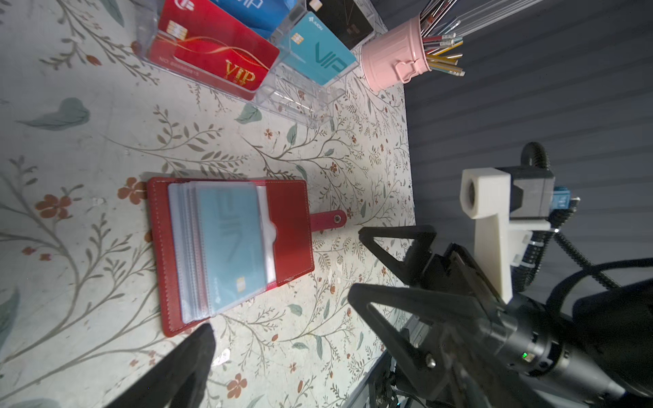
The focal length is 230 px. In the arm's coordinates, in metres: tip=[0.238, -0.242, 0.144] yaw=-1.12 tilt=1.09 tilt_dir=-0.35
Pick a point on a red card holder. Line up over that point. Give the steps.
Red card holder: at (291, 217)
Spot straight below the gripper: (188, 303)
Offset right in the image ≈ 0.102 m
Offset up in the image ≈ 0.070 m
Image right, in the arm's axes = (cos(yaw), sin(yaw)) = (cos(-1.12), sin(-1.12)) = (0.436, -0.900)
Image up, in the arm's axes = (-sin(yaw), cos(yaw)) = (0.900, 0.436)
Move = offset right × image right + offset up × image up = 0.102 × (0.436, -0.900) + 0.070 × (0.900, 0.436) = (0.107, -0.061) m
New position = tip + move = (0.238, -0.242) + (0.107, -0.061) = (0.345, -0.303) m
Length of the move = √(0.107² + (-0.061)²) = 0.123 m
Lined up to begin with (within 0.02 m)? 0.123 ≥ 0.02, so no
